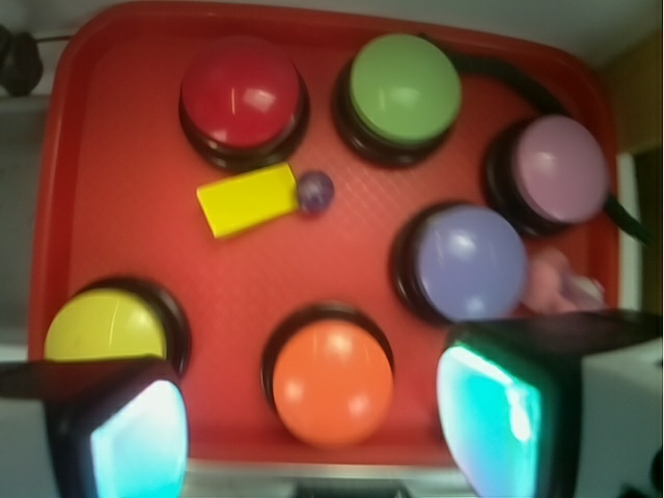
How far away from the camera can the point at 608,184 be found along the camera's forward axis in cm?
23.4

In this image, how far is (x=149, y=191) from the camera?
22.5 centimetres

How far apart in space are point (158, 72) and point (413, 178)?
0.19 m

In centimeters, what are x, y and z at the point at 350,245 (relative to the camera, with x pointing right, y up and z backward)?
(2.4, 0.6, -23.2)

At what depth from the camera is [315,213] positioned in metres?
0.22

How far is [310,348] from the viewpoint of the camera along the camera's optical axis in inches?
7.83

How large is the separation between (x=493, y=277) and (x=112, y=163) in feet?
0.84

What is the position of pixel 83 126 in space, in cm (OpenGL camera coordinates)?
(-15.9, 8.8, -22.4)

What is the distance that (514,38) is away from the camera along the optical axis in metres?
0.24

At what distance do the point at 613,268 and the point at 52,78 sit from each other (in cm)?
44.3

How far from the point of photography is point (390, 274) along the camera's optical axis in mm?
234

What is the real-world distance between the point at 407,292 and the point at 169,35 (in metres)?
0.24

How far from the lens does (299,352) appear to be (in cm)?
19.9

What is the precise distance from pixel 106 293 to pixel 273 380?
110 mm

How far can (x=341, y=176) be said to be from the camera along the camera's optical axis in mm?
234

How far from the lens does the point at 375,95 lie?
8.20 inches

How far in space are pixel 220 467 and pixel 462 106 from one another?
30.2cm

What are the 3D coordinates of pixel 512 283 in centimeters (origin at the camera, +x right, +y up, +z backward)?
(12.2, -1.8, -20.7)
